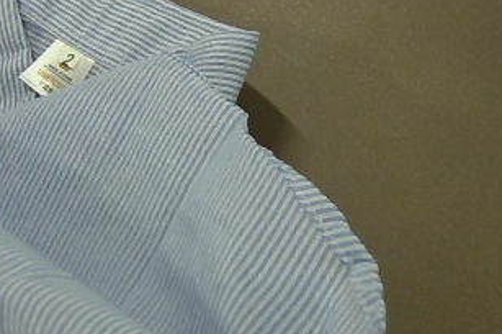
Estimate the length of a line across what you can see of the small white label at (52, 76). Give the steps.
Actual size ≈ 2.5 cm
Opposite edges: (37, 92), (79, 50)
Apparent size = √((79 − 37)² + (92 − 50)²) = 59 px
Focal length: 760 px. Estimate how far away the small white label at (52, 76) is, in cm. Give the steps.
Depth = focal length × actual size / apparent size = 760 × 2.5 / 59 = 32.2 cm
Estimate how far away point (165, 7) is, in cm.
31.4
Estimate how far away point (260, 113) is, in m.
0.291
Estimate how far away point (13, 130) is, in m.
0.287
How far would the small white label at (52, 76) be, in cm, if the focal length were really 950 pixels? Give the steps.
Depth = focal length × actual size / apparent size = 950 × 2.5 / 59 = 40.3 cm
